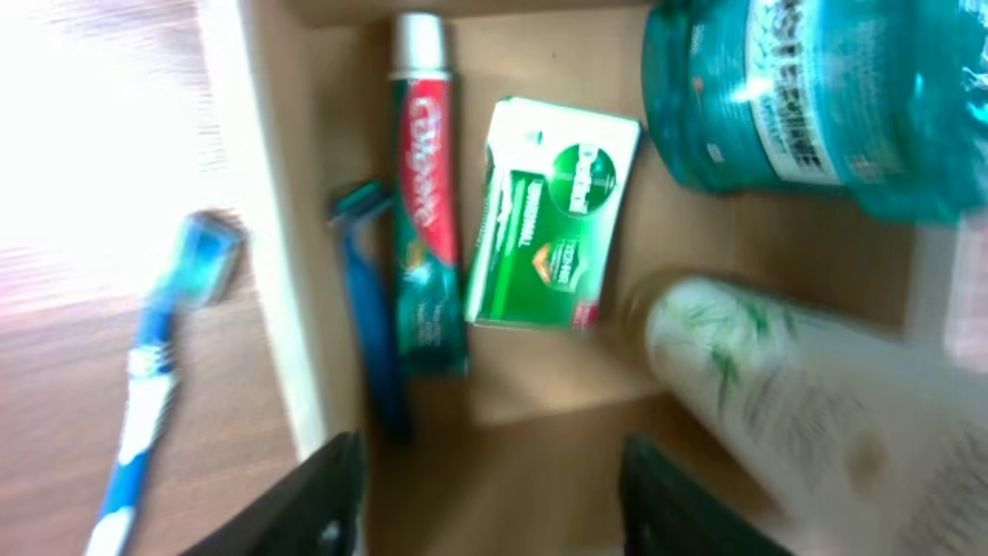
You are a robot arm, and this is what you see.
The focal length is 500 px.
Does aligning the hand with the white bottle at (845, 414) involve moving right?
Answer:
yes
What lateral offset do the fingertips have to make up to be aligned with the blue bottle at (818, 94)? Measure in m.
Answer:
Compared with the fingertips, the blue bottle at (818, 94) sits off to the side by 0.082 metres to the right.
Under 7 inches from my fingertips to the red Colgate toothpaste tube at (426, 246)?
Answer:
yes
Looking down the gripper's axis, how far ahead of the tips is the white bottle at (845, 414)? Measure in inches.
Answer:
The forward distance from the fingertips along the gripper's pointing direction to the white bottle at (845, 414) is 1.1 inches.
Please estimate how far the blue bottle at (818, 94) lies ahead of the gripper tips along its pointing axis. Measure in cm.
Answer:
The gripper's remaining advance to be level with the blue bottle at (818, 94) is 6.3 centimetres.
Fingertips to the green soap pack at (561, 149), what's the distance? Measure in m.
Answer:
Right now, the green soap pack at (561, 149) is 0.127 metres from the gripper tips.
